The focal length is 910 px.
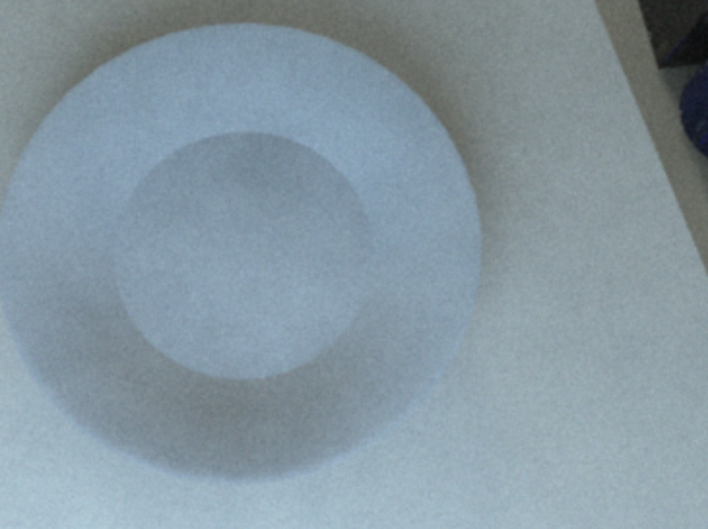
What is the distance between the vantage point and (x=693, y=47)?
2.140 ft

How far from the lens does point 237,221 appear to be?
0.338 metres

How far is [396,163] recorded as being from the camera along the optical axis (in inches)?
13.39

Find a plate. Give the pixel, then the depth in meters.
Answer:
(239, 254), 0.335 meters

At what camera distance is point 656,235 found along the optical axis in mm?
353

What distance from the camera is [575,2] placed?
379mm

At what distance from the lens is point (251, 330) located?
32.7 cm
